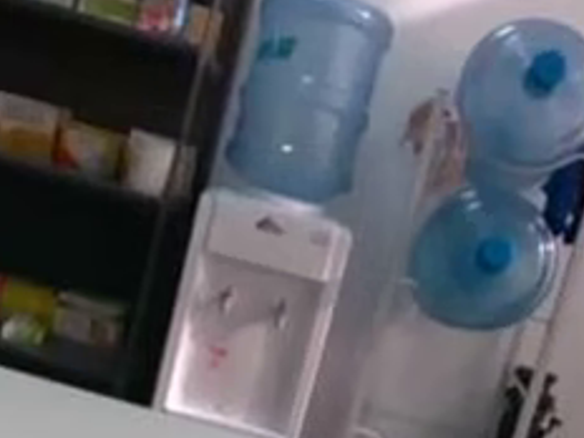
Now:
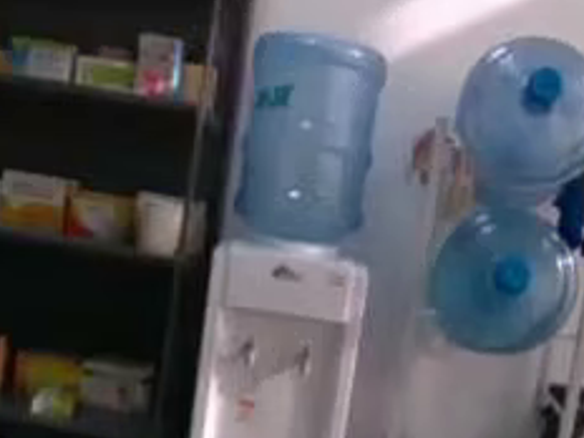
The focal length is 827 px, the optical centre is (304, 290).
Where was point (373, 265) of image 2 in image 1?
[358, 229]
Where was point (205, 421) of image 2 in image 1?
[174, 365]
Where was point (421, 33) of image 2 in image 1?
[431, 3]
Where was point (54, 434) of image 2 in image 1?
[21, 361]
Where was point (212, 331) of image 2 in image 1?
[191, 275]
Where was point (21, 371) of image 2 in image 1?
out of view
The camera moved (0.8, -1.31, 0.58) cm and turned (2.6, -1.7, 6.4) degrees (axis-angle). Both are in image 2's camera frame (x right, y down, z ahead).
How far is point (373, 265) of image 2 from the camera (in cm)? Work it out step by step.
Match in image 1: (358, 229)
Lens distortion: small
With the camera's turn undone = (358, 229) rotated by (-2.6, 1.7, -6.4) degrees = (377, 259)
Disparity in y = 259 - 265 = -6 px, too small to triangulate
Depth ≈ 194.6 cm
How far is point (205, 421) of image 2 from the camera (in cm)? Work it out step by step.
Match in image 1: (174, 365)
Lens distortion: small
With the camera's turn undone = (174, 365) rotated by (-2.6, 1.7, -6.4) degrees = (210, 415)
Disparity in y = 415 - 421 = -6 px, too small to triangulate
Depth ≈ 162.6 cm
